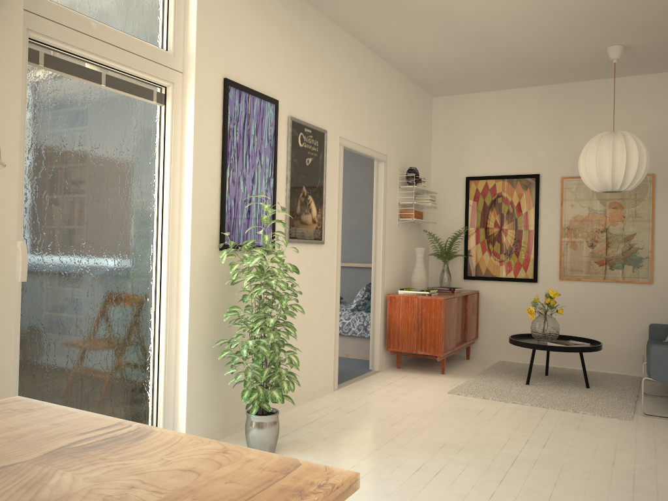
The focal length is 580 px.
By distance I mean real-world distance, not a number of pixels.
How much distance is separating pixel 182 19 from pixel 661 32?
146 inches

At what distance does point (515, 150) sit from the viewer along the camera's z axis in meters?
6.17

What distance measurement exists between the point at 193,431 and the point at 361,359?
2.99 meters

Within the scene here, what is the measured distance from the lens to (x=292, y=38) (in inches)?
157

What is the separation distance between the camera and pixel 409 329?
5.33m

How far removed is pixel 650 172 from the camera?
5563 mm

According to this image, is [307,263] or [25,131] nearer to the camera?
[25,131]

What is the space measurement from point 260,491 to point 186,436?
0.97 ft

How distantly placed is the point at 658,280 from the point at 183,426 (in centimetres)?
462

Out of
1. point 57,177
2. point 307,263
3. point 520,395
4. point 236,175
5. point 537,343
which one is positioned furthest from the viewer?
point 537,343

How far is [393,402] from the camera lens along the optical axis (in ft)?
14.2

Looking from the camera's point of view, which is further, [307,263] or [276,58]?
[307,263]

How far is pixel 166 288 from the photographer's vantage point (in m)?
3.10

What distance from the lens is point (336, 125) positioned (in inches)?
181

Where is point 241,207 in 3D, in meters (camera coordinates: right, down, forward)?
(-0.56, -0.23, 3.49)

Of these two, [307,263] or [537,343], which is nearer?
[307,263]

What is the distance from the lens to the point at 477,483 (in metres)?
2.83

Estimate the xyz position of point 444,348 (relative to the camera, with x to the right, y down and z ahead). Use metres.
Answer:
(1.00, 0.93, 5.24)

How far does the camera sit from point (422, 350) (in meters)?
5.26

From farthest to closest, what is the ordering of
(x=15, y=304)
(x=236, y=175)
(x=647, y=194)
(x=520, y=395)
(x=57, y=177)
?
(x=647, y=194)
(x=520, y=395)
(x=236, y=175)
(x=57, y=177)
(x=15, y=304)

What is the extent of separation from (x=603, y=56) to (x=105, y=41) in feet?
14.0

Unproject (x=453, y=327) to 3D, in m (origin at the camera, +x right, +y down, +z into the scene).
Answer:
(1.13, 0.77, 5.48)

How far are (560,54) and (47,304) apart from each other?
4.58 metres
